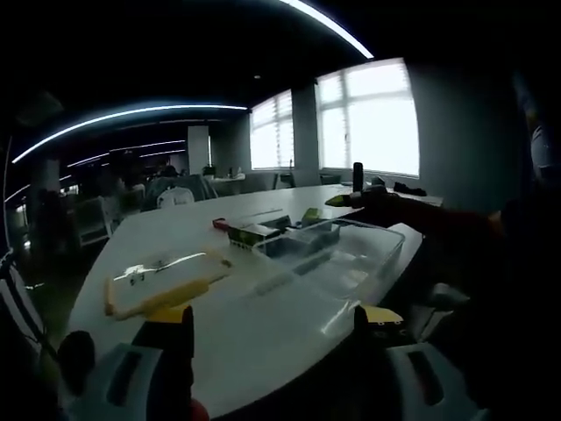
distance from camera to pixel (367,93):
198 cm
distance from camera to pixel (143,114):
311 cm
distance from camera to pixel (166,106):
289 cm
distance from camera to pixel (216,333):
19 cm
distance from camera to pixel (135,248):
41 cm
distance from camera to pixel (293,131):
326 cm
